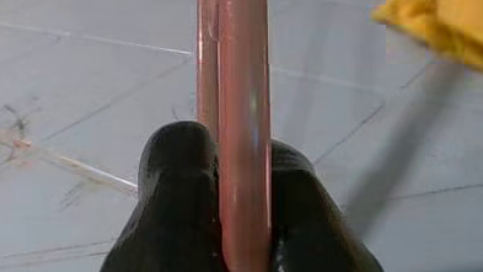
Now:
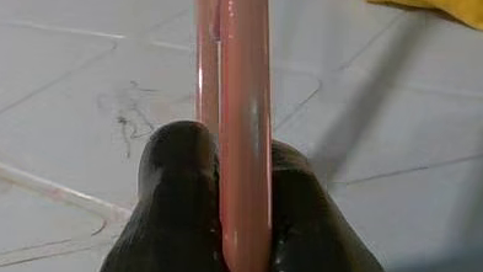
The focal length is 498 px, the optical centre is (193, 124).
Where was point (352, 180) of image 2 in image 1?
[413, 192]
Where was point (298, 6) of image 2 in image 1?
[356, 27]
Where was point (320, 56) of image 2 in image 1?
[380, 75]
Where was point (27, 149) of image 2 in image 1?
[110, 153]
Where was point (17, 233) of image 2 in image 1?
[108, 226]
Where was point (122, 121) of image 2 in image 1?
hidden
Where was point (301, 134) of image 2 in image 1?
[364, 148]
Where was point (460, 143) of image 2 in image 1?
out of view
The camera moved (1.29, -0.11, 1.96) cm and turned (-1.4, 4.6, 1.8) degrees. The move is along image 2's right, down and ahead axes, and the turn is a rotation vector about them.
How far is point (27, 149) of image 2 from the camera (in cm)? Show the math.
Same point in image 1: (110, 153)
Lens distortion: small
With the camera's turn undone = (110, 153) rotated by (1.4, -4.6, -1.8) degrees = (69, 144)
Disparity in x = 69 - 27 = 42 px
Pixels from centre = 69 - 193 = -124 px
Depth = (focal length * move right - pixels from centre * move ahead) / disparity = (498 * 1.29 - (-124) * 1.96) / 42 = (642.42 - (-243.04)) / 42 = 885.46 / 42 = 21.1 cm
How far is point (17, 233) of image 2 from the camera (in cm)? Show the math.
Same point in image 1: (108, 226)
Lens distortion: small
With the camera's turn undone = (108, 226) rotated by (1.4, -4.6, -1.8) degrees = (70, 218)
Disparity in x = 70 - 17 = 53 px
Pixels from centre = 70 - 193 = -123 px
Depth = (focal length * move right - pixels from centre * move ahead) / disparity = (498 * 1.29 - (-123) * 1.96) / 53 = (642.42 - (-241.08)) / 53 = 883.5 / 53 = 16.7 cm
